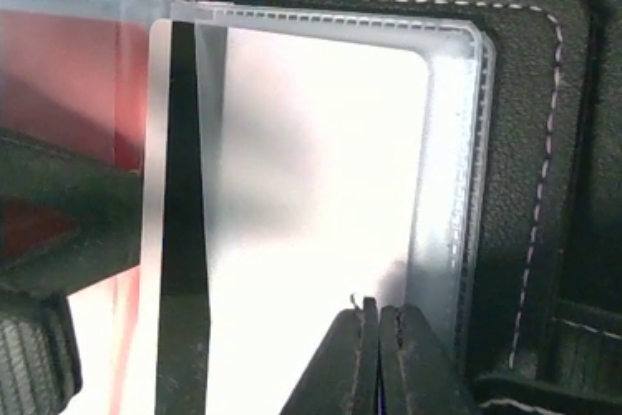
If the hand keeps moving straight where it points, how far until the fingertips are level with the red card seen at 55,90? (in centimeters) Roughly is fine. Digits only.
4

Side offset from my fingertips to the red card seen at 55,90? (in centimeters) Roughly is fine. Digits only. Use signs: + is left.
+6

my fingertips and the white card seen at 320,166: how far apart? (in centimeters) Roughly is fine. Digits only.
3

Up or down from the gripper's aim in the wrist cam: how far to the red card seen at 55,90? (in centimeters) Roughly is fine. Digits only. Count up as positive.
+2

